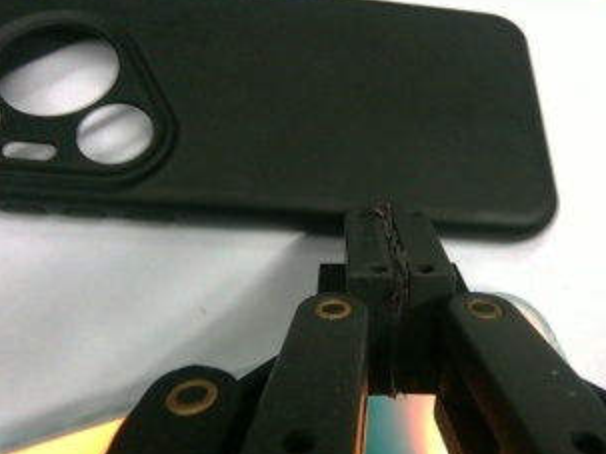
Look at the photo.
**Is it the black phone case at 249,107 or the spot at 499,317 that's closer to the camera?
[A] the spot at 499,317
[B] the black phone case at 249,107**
[A]

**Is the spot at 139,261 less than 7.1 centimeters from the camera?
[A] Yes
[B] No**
[B]

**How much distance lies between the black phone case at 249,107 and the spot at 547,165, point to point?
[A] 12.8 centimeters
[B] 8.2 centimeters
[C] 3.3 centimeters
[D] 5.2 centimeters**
[B]

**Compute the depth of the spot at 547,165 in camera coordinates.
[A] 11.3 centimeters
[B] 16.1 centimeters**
[A]

